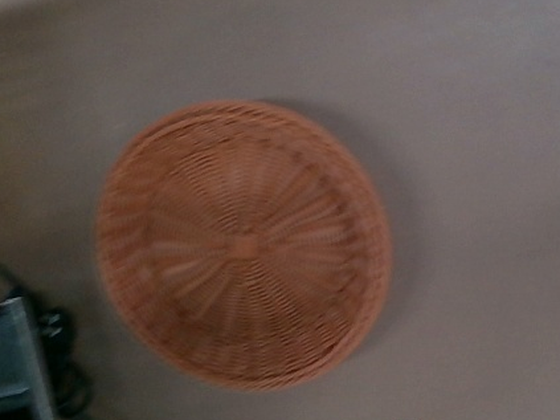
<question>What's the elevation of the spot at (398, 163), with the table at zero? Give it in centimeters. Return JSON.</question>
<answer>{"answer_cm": 0.0}</answer>
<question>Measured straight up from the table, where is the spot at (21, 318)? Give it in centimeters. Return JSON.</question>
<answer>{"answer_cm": 7.2}</answer>
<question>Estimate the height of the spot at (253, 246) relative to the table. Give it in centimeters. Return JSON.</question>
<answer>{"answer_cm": 1.7}</answer>
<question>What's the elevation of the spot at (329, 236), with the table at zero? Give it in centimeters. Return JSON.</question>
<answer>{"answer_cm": 1.9}</answer>
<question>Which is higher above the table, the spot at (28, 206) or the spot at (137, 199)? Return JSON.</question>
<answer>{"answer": "spot at (137, 199)"}</answer>
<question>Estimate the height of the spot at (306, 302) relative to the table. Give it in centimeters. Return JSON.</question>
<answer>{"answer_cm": 1.7}</answer>
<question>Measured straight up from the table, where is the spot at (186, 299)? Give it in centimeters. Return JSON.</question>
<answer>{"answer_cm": 1.5}</answer>
